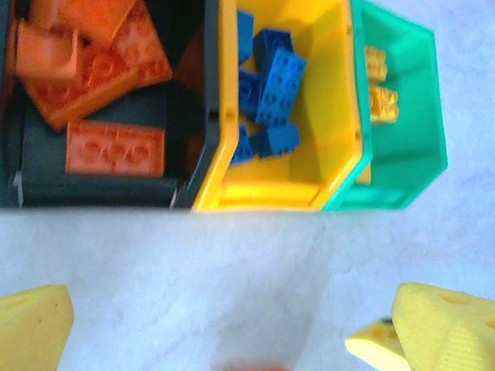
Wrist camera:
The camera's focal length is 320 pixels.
### In the camera view, does sliding the small blue brick at (269, 39) away from the orange rectangular plastic brick at (101, 148) mean moving it right or left?
Right

### To separate the small blue brick at (269, 39) from the orange rectangular plastic brick at (101, 148) by inserting the gripper between them, on which side of the small blue brick at (269, 39) does it enter in the image, right or left?
Left

